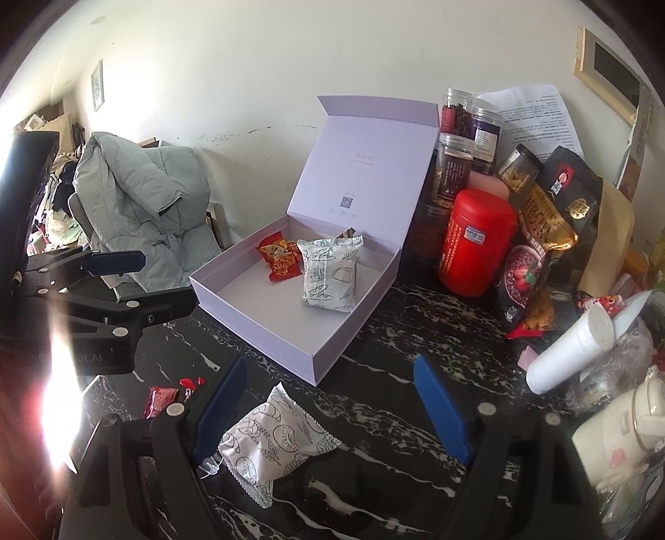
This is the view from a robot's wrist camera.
Point (x=353, y=189) — depth, in mm? Answer: approximately 403 mm
farther from camera: point (x=164, y=128) than point (x=512, y=241)? Answer: yes
As seen in the photo, which lies farther from the camera: point (x=498, y=219) or point (x=444, y=243)? Answer: point (x=444, y=243)
Distance of point (x=481, y=140) from the lens, in mm? Answer: approximately 321 mm
I'm wondering how far point (x=164, y=128) is from point (x=512, y=241). (in mm) Answer: approximately 1276 mm
